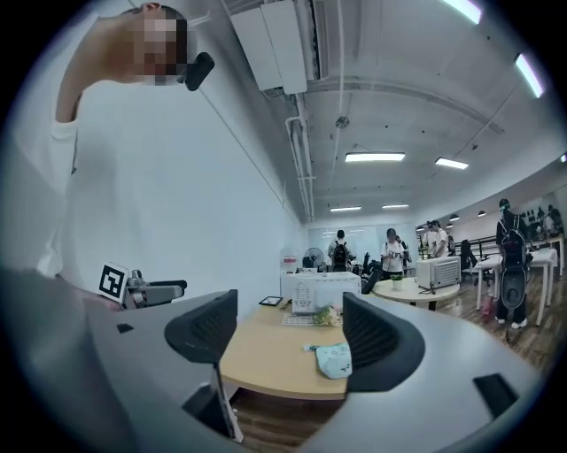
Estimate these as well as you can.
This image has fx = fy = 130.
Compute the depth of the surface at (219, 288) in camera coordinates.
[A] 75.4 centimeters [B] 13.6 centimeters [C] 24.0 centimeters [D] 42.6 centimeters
[A]
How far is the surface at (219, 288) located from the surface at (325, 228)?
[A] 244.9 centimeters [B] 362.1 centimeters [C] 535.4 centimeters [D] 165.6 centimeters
[C]
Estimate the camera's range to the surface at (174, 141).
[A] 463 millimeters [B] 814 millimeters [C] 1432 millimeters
[A]
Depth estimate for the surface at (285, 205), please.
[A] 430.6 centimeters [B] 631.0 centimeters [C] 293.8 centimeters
[C]
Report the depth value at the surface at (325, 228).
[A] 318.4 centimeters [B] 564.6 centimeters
[B]
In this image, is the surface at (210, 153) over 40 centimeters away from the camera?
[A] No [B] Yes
[B]
